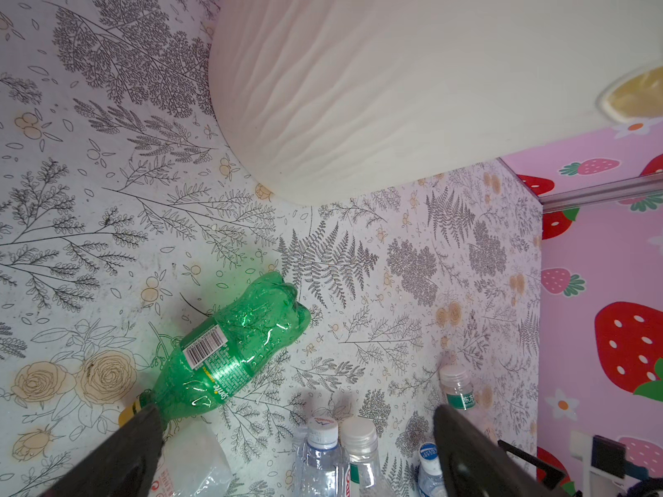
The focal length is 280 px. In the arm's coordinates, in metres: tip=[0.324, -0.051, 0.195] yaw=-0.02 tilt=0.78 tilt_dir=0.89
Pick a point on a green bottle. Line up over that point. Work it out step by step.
Green bottle: at (232, 348)
Where the gripper would land: (202, 355)
Offset right in the image ≈ 0.021 m
Offset up in the image ≈ 0.003 m
Image right, in the arm's axes = (cos(yaw), sin(yaw)) = (cos(-0.02), sin(-0.02)) = (1.000, -0.020)
Image up, in the arm's axes = (-sin(yaw), cos(yaw)) = (0.020, 1.000)
Move = offset right × image right + offset up × image up = 0.021 × (1.000, -0.020) + 0.003 × (0.020, 1.000) = (0.021, 0.003) m
Target = tip + move = (0.324, -0.051) + (0.021, 0.003) = (0.345, -0.048) m
Distance to move = √(0.021² + 0.003²) = 0.021 m
Lined up already (within 0.02 m)? 0.021 ≥ 0.02, so no
